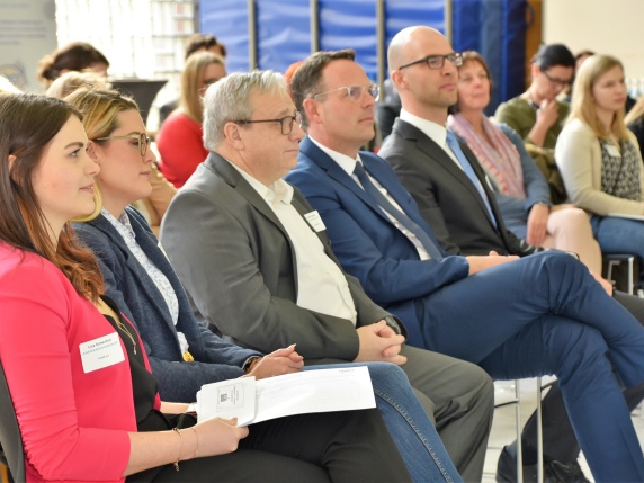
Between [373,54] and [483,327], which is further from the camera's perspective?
[373,54]

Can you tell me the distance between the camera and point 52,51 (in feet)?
35.0

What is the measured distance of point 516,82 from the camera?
14817 millimetres

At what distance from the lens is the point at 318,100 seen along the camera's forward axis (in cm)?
518

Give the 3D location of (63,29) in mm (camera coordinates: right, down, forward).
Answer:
(-2522, -2066, 15575)

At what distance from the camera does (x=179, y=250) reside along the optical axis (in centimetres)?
410

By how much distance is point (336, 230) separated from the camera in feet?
15.9

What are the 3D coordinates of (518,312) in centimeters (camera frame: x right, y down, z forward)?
(56, 20, 460)

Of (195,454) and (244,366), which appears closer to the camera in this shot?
(195,454)

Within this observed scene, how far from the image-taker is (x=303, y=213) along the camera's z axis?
4.57 m

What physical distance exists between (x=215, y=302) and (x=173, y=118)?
13.2ft

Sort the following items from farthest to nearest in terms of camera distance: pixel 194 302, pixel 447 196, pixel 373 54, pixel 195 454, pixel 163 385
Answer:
1. pixel 373 54
2. pixel 447 196
3. pixel 194 302
4. pixel 163 385
5. pixel 195 454

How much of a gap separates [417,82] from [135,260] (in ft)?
8.71

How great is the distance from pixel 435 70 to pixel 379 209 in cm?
116

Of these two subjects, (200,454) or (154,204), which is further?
(154,204)

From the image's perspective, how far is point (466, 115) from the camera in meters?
7.39

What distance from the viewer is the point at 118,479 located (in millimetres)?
2668

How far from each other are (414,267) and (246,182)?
71 cm

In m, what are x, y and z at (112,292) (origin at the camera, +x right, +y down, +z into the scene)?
(-0.43, 0.10, 3.27)

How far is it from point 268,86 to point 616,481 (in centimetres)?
145

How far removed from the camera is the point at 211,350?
12.5 feet

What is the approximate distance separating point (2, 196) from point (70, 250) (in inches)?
11.3

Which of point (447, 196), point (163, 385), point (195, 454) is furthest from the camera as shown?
point (447, 196)
